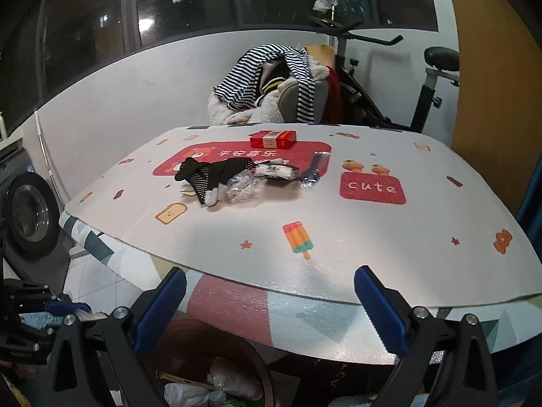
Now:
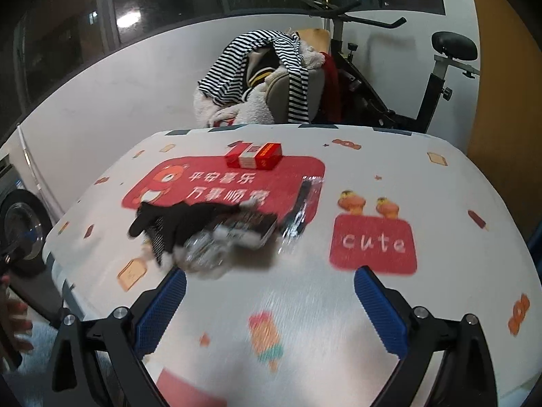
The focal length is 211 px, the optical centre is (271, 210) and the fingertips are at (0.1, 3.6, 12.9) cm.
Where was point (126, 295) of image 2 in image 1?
[166, 228]
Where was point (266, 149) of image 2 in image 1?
[284, 134]
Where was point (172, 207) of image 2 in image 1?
[214, 163]
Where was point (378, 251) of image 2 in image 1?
[375, 191]
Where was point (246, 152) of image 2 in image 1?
[268, 135]
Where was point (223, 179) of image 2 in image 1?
[249, 154]
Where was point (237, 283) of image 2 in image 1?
[271, 208]
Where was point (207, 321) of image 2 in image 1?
[247, 233]
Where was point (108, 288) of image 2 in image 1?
[145, 225]
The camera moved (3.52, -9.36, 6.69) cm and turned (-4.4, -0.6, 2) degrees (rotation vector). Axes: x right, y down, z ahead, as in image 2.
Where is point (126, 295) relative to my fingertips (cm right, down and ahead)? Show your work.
Match in image 1: (166, 228)
Lens distortion: too large to triangulate
Estimated depth ≈ 19.2 cm
Right of the camera ≈ -17.2 cm
Down from the camera ≈ 10.1 cm
From the fingertips = (right, down, depth) − fingertips = (-17.2, 10.1, 19.2) − (0.1, 3.6, 12.9) = (-17.3, 6.5, 6.3) cm
Between the fingers? no
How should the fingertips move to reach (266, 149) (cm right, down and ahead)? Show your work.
Match in image 1: (284, 134)
Lens distortion: too large to triangulate
Estimated depth ≈ 35.0 cm
Right of the camera ≈ -0.9 cm
Down from the camera ≈ -10.4 cm
From the fingertips = (right, down, depth) − fingertips = (-0.9, -10.4, 35.0) − (0.1, 3.6, 12.9) = (-1.0, -14.0, 22.1) cm
Between the fingers? no
